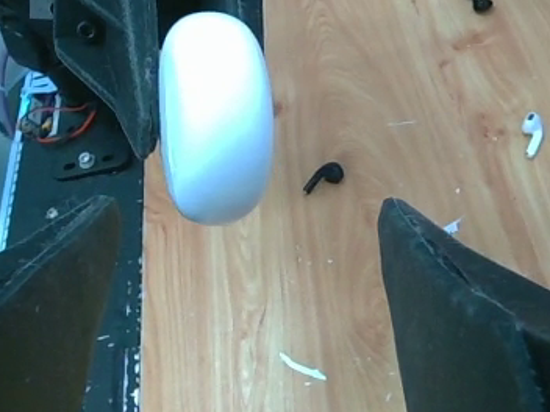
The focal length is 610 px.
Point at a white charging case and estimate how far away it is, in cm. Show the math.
Position in the image: (217, 117)
Edges: (216, 13), (216, 223)
Size in the image = 223 − 13 = 210 px
True size ≈ 4.5 cm
Distance from the camera = focal length × true size ÷ size in the image = 610 × 4.5 ÷ 210 = 13.1 cm
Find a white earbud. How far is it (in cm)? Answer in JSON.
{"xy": [533, 128], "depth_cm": 43.5}
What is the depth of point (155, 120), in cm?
14.7
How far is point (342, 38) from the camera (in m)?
0.53
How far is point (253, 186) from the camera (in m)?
0.13
